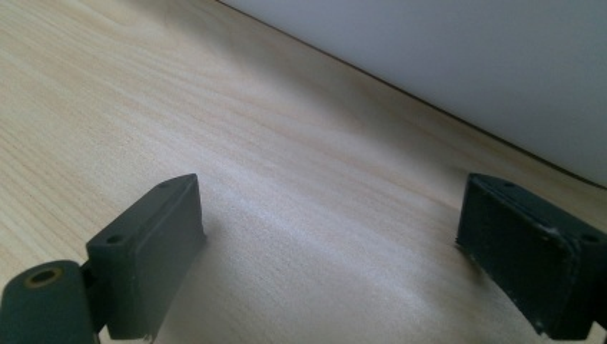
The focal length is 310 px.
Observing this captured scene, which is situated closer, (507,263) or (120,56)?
(507,263)

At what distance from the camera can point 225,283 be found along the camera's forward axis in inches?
3.74

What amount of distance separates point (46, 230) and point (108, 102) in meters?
0.055

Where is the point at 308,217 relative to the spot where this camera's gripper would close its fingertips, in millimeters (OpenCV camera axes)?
(-7, 9, -8)

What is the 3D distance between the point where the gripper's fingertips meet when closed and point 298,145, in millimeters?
20

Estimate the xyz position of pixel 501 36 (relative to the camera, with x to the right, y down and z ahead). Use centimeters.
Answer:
(5.7, -3.9, 8.9)

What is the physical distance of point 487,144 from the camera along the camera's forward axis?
118mm

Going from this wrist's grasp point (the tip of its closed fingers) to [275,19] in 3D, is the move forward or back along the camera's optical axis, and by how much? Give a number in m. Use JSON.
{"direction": "forward", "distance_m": 0.029}

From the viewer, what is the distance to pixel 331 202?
0.351 feet

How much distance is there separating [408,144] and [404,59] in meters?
0.031

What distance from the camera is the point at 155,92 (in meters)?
0.131

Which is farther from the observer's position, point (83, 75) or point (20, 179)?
point (83, 75)

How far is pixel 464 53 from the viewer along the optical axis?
10.0 centimetres

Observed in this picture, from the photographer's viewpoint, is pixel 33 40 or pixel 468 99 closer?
pixel 468 99

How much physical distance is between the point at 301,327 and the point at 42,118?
13.0 cm

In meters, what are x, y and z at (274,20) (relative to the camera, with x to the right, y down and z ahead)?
(-0.013, -0.069, 0.143)

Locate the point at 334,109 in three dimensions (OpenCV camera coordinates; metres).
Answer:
(0.013, -0.025, 0.126)

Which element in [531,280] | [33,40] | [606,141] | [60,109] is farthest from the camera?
[33,40]

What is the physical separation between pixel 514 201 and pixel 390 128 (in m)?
0.057

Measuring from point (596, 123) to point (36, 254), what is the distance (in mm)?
178

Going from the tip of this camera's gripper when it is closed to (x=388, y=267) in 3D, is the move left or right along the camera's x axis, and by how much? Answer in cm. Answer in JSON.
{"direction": "right", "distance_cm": 1.8}

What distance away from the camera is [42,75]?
137 millimetres

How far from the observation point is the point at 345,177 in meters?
0.112

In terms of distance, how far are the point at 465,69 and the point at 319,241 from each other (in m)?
0.075

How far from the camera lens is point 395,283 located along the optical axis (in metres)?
0.094

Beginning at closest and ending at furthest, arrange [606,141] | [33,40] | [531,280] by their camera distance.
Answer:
[531,280] → [606,141] → [33,40]

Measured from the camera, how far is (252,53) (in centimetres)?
14.2
